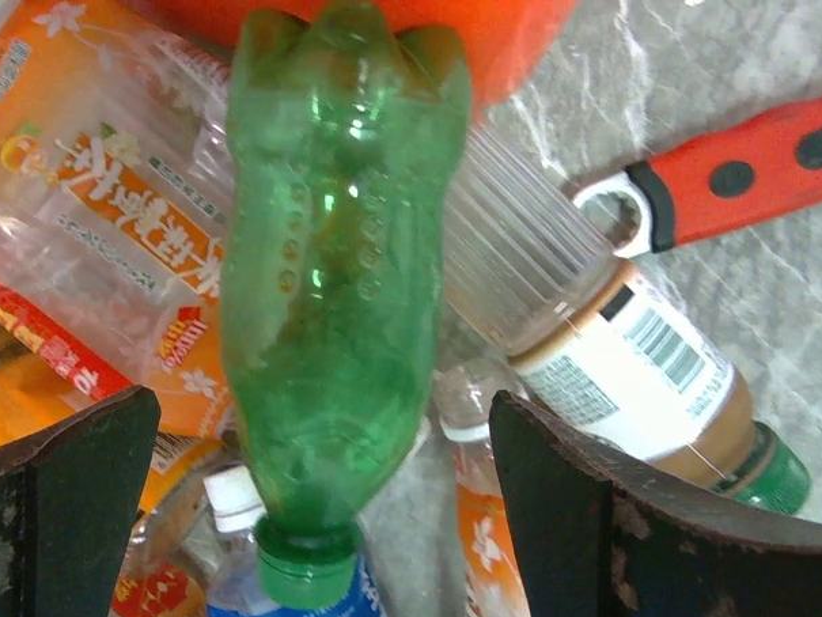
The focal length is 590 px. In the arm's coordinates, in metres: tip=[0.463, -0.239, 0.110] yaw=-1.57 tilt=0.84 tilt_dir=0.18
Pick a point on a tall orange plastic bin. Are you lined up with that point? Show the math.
Tall orange plastic bin: pixel (504, 34)
Going straight down, the gripper lands at: (321, 398)
Offset right in the image ≈ 0.045 m
Offset up in the image ≈ 0.098 m
Image right, in the arm's axes = (cos(yaw), sin(yaw)) = (cos(-1.57), sin(-1.57)) = (0.001, -1.000)
Image up, in the arm's axes = (-sin(yaw), cos(yaw)) = (1.000, 0.001)
Move = offset right × image right + offset up × image up = 0.045 × (0.001, -1.000) + 0.098 × (1.000, 0.001) = (0.098, -0.045) m
Target = tip + move = (0.463, -0.239) + (0.098, -0.045) = (0.561, -0.284) m
Distance to move = √(0.098² + (-0.045)²) = 0.108 m
Lined up (within 0.02 m)? 0.108 ≥ 0.02, so no
